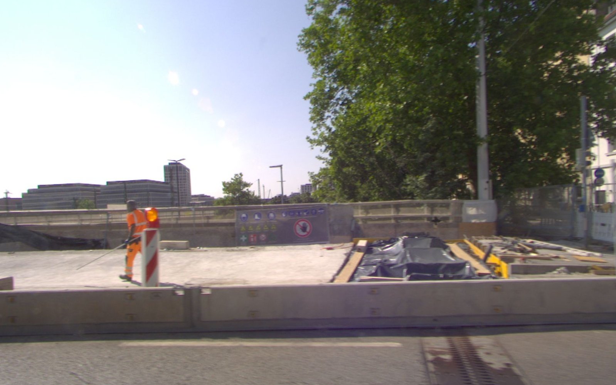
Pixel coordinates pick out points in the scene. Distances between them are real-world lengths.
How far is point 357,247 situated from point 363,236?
9.44ft

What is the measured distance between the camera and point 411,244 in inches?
434

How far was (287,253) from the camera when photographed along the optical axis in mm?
11339

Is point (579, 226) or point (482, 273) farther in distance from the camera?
point (579, 226)

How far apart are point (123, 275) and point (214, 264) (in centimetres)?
229

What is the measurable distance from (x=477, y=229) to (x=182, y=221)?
1109cm

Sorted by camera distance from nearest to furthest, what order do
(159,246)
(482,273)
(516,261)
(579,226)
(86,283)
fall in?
(159,246) → (482,273) → (86,283) → (516,261) → (579,226)

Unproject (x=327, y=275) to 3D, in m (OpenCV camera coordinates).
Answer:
(0.43, 1.78, 8.41)

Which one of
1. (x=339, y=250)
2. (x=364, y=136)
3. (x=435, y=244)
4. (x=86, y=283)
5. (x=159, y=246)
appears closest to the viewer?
(x=159, y=246)

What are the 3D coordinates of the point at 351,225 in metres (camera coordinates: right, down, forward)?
(1.63, 1.18, 14.15)

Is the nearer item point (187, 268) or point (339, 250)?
point (187, 268)

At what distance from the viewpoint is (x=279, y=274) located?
8647 mm

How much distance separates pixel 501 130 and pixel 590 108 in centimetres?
400

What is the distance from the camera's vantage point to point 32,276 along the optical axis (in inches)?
352

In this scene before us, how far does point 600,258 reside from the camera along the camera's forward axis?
30.2 feet

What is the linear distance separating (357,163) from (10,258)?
43.9 feet

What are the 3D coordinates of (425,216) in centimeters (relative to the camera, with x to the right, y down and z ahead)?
(442, 85, 1433)

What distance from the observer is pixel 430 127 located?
14.6 meters

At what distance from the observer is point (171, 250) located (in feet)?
40.5

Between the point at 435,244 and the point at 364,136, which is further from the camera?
the point at 364,136

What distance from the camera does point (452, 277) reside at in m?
6.52

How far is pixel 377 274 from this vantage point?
7711 millimetres

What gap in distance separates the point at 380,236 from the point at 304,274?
6.48 m
